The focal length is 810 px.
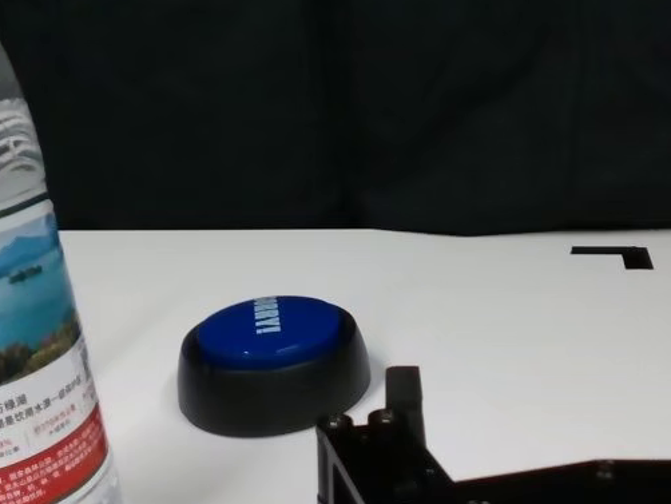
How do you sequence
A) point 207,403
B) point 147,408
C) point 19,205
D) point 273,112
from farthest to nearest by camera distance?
point 273,112, point 147,408, point 207,403, point 19,205

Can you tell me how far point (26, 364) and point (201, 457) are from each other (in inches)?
4.54

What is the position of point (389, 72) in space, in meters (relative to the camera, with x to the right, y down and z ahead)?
(0.037, -0.122, 0.553)

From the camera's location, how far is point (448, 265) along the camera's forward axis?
51.7 centimetres

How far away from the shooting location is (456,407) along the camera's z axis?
1.145 feet

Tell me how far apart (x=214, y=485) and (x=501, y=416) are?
4.75 inches

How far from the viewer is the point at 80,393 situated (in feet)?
0.830

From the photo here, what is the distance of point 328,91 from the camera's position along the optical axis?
0.589 metres

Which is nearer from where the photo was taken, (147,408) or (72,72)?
(147,408)

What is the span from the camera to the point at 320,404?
0.342 meters

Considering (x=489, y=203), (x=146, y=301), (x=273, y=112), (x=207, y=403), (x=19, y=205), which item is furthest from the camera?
(x=273, y=112)

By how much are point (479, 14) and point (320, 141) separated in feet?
0.500

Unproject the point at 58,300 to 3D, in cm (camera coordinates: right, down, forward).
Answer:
(-8.0, 1.4, 24.1)

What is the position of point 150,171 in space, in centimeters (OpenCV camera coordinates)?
(-14.1, -6.1, 62.9)

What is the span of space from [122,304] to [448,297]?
20.0 centimetres

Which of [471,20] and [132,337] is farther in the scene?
[471,20]

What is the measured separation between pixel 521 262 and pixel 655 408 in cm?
18.8

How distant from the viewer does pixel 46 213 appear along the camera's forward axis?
0.780 ft

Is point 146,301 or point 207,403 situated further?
point 146,301

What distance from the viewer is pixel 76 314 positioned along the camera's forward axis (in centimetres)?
25.4

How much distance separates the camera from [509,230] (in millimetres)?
561

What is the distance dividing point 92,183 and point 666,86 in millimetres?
422

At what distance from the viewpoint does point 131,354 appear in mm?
434
